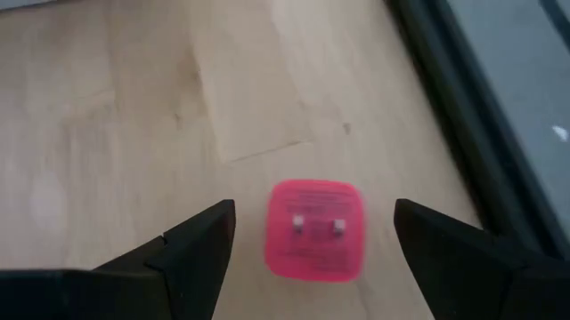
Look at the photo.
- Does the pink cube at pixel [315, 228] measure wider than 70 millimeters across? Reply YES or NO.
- NO
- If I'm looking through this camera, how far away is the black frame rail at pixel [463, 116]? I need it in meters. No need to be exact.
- 0.13 meters
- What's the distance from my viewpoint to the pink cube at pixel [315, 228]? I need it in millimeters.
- 98 millimeters
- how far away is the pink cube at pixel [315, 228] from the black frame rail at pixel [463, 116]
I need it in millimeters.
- 91 millimeters
